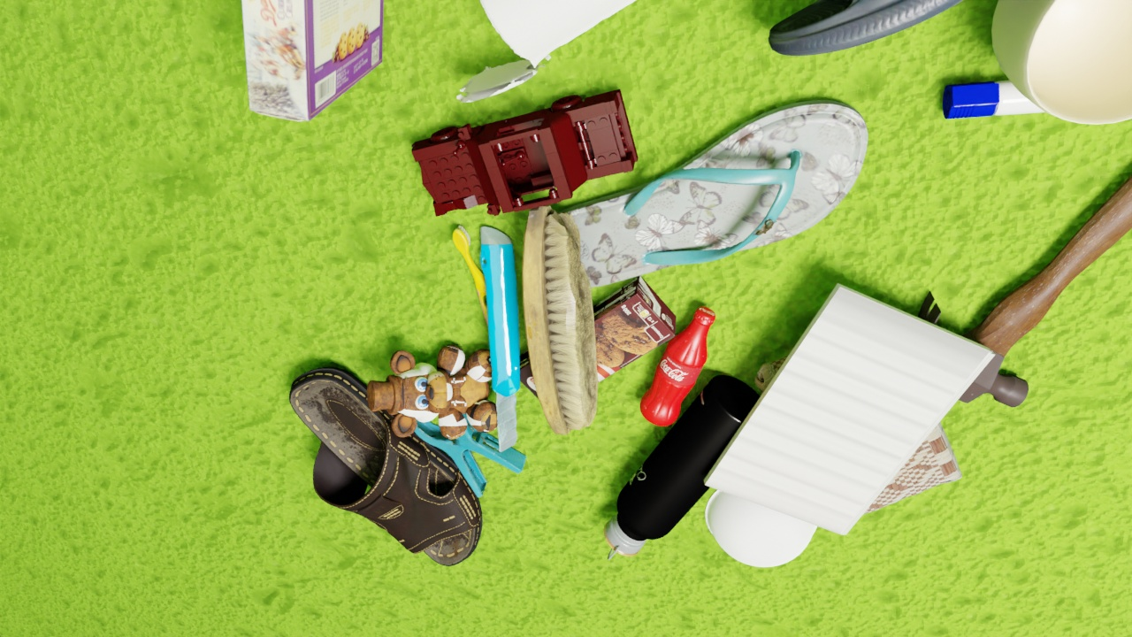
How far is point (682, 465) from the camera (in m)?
0.734
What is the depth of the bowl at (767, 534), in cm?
79.4
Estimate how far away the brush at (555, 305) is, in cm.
65.7
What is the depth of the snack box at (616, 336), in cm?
71.3
